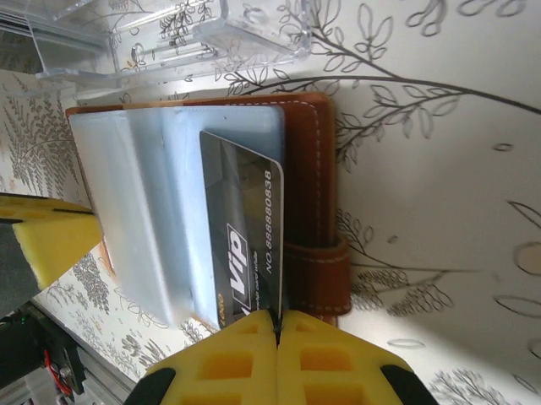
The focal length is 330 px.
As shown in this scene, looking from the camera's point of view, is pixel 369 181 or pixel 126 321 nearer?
pixel 369 181

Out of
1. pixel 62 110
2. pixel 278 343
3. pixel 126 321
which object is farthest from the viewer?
pixel 126 321

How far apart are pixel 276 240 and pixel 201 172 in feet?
0.146

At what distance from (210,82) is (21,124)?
0.214m

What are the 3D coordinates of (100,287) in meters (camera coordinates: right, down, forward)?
(-0.128, 0.063, 0.243)

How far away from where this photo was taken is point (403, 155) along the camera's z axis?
0.082 meters

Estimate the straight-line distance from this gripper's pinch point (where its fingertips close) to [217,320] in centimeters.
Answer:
4.8

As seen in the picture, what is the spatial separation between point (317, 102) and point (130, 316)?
20.4 cm

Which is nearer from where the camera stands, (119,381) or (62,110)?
(62,110)

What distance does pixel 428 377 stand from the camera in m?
0.095

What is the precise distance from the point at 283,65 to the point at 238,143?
0.026 meters

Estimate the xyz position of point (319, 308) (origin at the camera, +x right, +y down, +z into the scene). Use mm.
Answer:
(14, 32, 99)

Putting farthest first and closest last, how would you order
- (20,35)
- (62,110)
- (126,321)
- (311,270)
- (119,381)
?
(119,381) → (126,321) → (62,110) → (20,35) → (311,270)

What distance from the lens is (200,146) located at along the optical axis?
0.358 feet

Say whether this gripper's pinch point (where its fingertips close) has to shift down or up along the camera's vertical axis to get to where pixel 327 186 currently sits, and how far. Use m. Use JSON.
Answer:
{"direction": "up", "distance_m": 0.040}

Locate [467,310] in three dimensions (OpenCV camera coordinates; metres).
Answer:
(0.049, 0.027, 0.083)

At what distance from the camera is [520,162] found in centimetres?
6.8

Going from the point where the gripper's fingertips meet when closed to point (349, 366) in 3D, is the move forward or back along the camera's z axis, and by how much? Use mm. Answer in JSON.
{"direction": "back", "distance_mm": 26}

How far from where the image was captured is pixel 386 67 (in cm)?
7.8

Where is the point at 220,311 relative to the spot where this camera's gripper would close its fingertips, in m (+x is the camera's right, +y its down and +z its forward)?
(-0.021, 0.007, 0.033)

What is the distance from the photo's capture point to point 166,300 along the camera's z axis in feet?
0.499

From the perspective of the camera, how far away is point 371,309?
101mm

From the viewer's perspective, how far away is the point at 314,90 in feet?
0.300

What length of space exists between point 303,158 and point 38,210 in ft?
0.493

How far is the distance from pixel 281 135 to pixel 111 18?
105 millimetres

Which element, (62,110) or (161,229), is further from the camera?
(62,110)

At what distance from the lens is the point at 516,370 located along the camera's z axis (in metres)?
0.080
